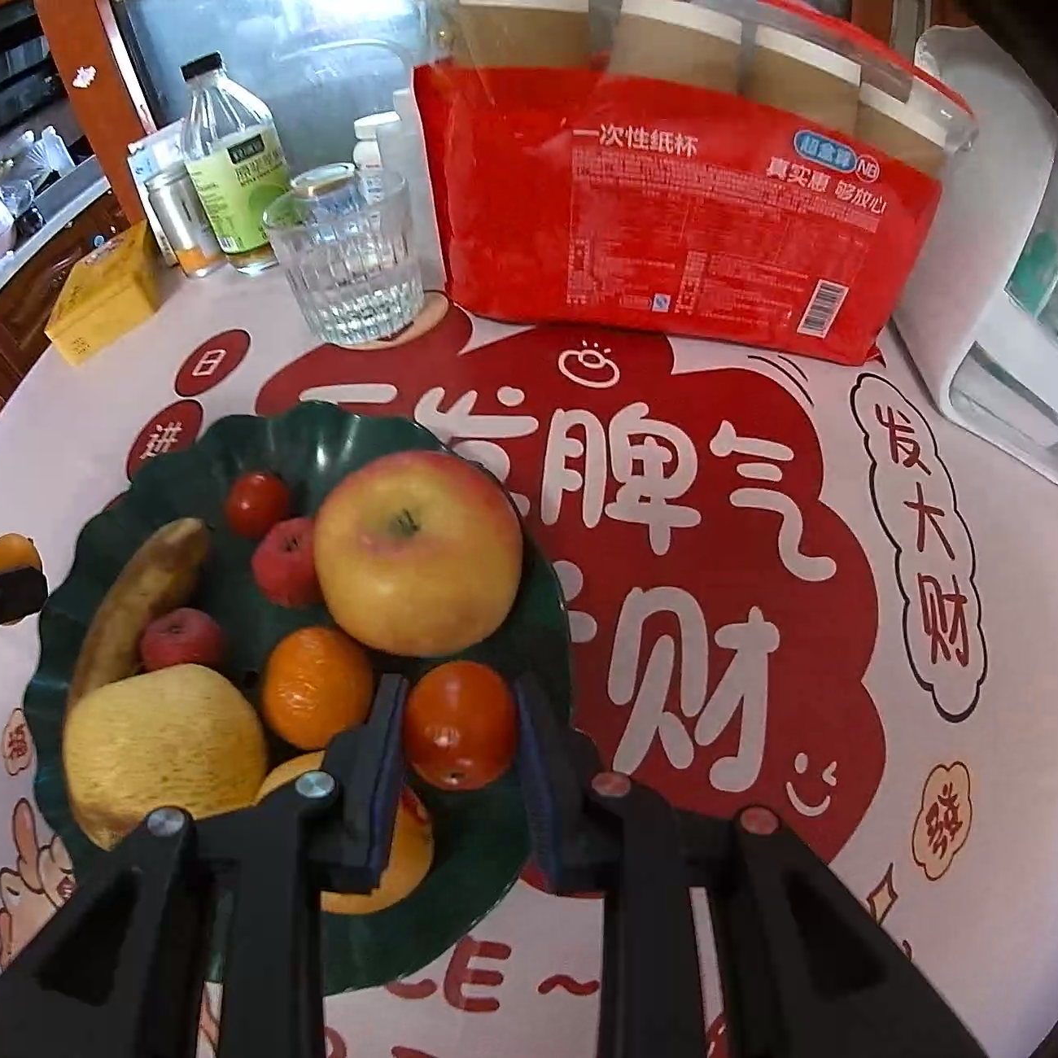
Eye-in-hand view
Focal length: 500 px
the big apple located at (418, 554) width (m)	0.064
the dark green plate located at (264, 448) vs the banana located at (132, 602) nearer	banana
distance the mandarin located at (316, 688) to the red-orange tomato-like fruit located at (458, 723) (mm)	57
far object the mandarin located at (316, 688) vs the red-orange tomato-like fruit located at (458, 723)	mandarin
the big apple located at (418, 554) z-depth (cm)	13.5
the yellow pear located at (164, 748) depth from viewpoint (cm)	10.8
